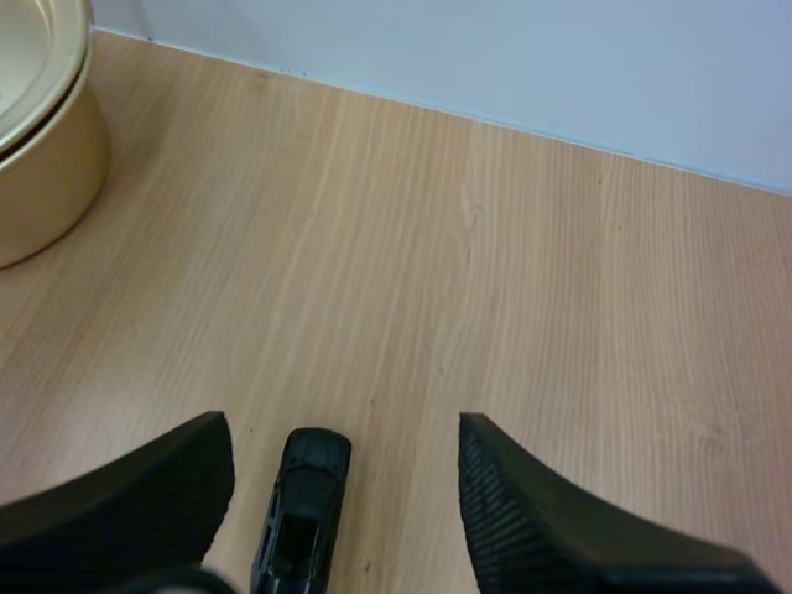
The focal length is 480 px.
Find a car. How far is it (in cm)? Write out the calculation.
Location: (302, 507)
Edge pixels: (269, 507), (338, 520)
Span in pixels = √((338 − 269)² + (520 − 507)²) = 70 px
Real span ≈ 2.7 cm
Distance = focal length × real span ÷ span in pixels = 480 × 2.7 ÷ 70 = 18.5 cm
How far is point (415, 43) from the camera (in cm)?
25.9
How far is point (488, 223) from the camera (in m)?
0.265
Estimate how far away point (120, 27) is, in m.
0.288
